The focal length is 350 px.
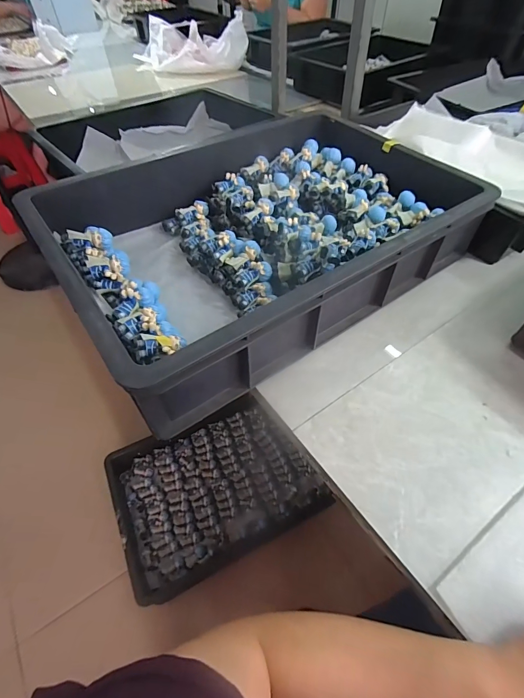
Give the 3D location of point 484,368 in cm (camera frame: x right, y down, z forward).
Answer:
(29.8, 2.6, 46.1)

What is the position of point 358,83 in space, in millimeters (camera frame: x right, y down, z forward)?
(220, -604, 795)

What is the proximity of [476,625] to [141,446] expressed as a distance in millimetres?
1007

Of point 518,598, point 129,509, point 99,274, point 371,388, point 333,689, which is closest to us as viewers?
point 333,689

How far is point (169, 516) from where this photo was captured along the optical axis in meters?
0.992

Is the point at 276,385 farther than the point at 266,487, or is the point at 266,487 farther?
the point at 266,487

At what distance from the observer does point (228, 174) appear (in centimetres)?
62.1

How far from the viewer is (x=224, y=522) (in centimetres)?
98.6

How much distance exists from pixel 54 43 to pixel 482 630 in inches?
86.78

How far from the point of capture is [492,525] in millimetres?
331

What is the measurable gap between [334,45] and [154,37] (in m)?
0.784

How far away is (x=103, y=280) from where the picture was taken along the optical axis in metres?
0.486

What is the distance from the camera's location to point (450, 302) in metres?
0.539

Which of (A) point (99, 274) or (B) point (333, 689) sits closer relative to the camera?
(B) point (333, 689)

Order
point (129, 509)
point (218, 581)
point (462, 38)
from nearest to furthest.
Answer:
point (218, 581)
point (129, 509)
point (462, 38)

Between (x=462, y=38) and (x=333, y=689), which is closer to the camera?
(x=333, y=689)

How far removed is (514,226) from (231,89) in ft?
4.354

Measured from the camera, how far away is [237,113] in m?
0.954

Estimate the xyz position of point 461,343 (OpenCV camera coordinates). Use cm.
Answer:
(28.3, -0.7, 48.6)

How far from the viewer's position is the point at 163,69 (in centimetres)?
139.0

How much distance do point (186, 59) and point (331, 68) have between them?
606 millimetres

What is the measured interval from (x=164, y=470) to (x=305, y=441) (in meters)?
0.811

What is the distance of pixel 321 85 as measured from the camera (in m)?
1.172
